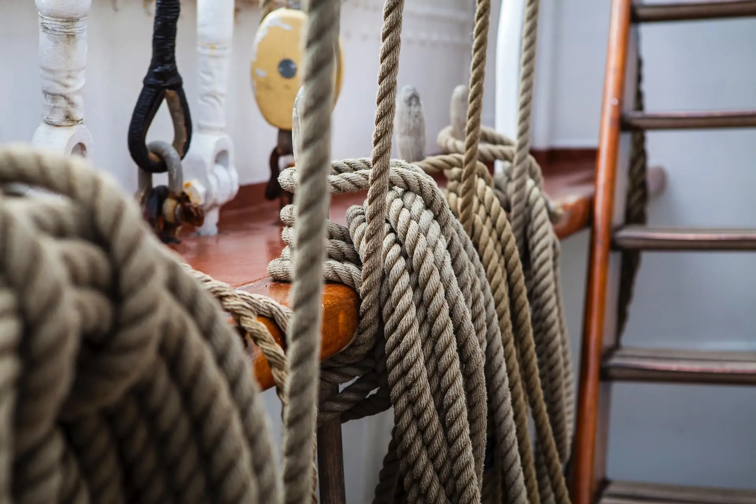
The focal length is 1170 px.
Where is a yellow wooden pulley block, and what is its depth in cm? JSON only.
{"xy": [283, 65], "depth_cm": 212.2}
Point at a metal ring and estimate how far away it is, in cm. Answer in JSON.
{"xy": [170, 164], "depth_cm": 196.0}
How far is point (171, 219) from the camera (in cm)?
195.6
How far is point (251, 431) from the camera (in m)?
1.15
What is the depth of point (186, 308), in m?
1.14
